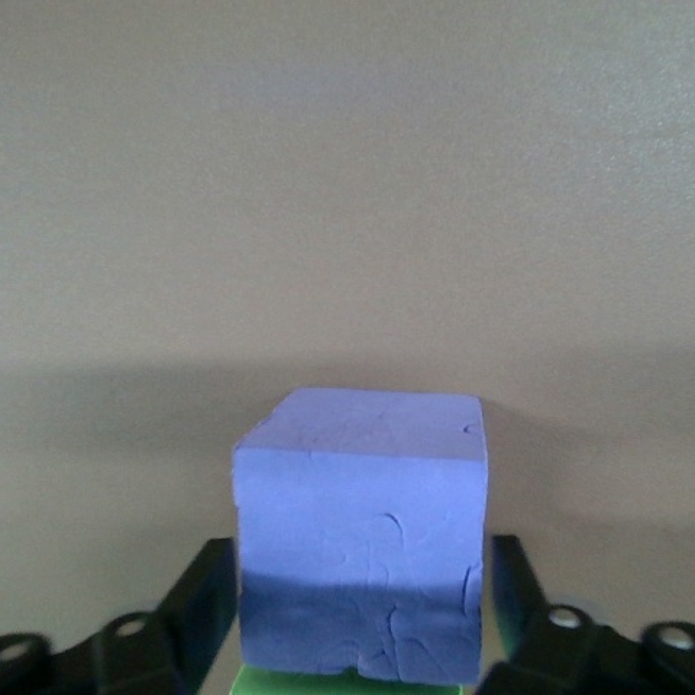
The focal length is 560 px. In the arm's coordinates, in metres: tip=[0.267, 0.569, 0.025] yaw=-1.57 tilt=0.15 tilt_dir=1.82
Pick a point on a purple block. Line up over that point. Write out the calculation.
Purple block: pixel (362, 536)
Spot straight below the gripper: (364, 553)
Error right in the picture ≈ 0.006 m
Error up in the picture ≈ 0.021 m
Picture right, in the arm's axes = (cos(yaw), sin(yaw)) = (cos(-1.57), sin(-1.57)) = (0.001, -1.000)
Picture up, in the arm's axes = (-sin(yaw), cos(yaw)) = (1.000, 0.001)
Move = error right × picture right + error up × picture up = 0.006 × (0.001, -1.000) + 0.021 × (1.000, 0.001) = (0.021, -0.006) m
Goal = tip + move = (0.267, 0.569) + (0.021, -0.006) = (0.288, 0.563) m
Distance to move = √(0.021² + (-0.006)²) = 0.022 m
Lined up before the move (within 0.02 m)? 0.022 ≥ 0.02, so no
